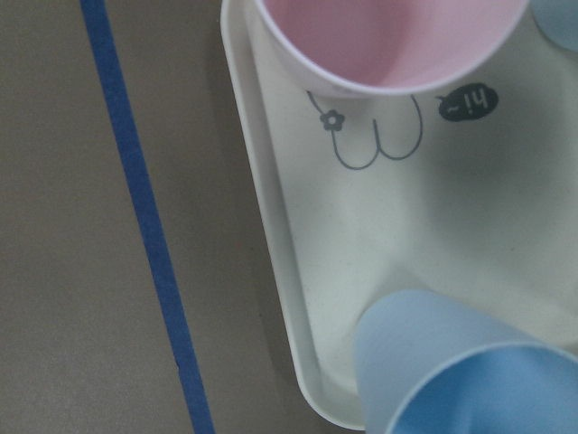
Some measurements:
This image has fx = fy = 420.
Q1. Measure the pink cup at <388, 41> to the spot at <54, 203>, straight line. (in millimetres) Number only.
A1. 164

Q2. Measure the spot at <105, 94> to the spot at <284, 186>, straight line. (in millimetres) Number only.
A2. 88

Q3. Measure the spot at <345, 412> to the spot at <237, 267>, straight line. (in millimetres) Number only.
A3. 88

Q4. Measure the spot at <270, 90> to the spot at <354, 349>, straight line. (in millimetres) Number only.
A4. 125

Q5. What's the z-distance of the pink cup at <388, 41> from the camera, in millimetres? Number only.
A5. 184

